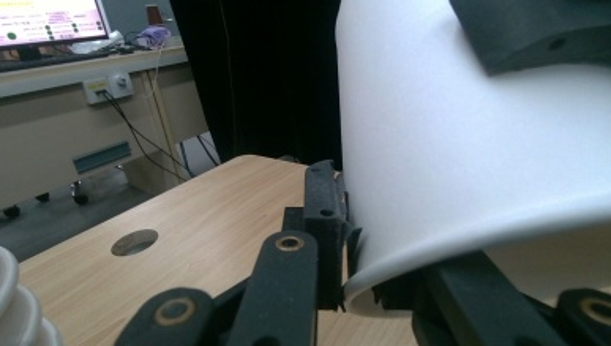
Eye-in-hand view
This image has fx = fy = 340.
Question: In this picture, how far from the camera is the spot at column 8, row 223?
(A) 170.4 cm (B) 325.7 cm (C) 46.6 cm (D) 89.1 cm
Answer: A

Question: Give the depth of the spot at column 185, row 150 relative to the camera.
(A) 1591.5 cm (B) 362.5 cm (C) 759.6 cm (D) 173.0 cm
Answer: D

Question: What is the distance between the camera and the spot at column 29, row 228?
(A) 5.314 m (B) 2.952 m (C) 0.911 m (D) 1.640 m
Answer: D

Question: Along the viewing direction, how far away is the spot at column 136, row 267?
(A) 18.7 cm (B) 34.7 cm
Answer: B

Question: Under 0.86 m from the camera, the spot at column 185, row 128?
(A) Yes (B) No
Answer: B

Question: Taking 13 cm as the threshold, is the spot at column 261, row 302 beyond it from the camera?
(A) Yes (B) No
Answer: B

